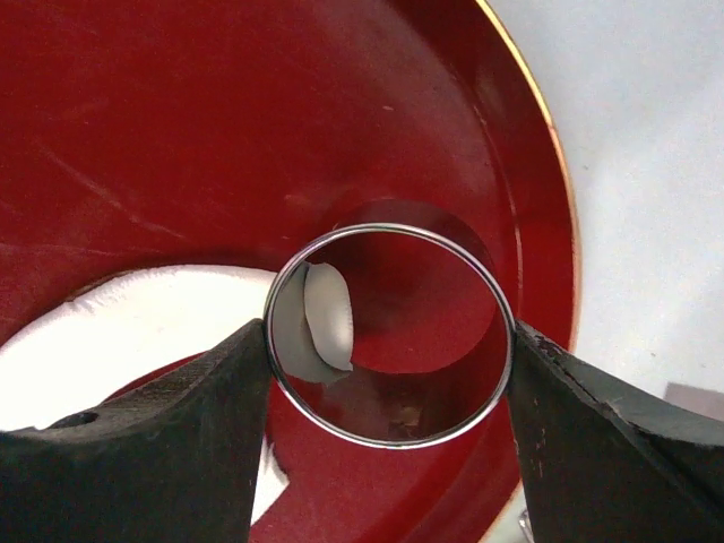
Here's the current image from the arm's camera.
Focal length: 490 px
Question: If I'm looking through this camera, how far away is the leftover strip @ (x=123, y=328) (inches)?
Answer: The distance between the lens and the leftover strip @ (x=123, y=328) is 6 in.

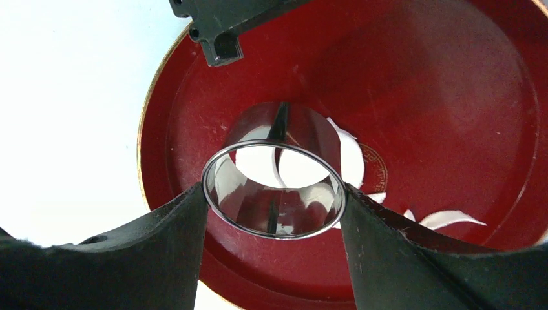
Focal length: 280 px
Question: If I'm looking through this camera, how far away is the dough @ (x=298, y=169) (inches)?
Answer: The distance between the lens and the dough @ (x=298, y=169) is 9 in.

